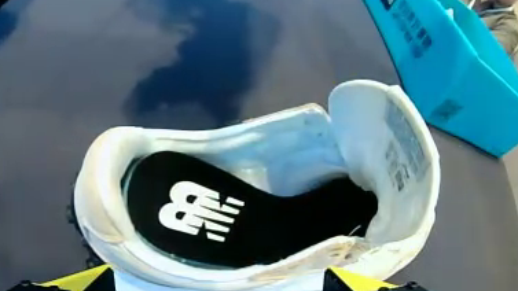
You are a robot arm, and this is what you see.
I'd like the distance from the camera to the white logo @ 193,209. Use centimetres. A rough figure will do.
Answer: About 15 cm from the camera.
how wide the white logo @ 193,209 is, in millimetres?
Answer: Best guess: 27 mm.
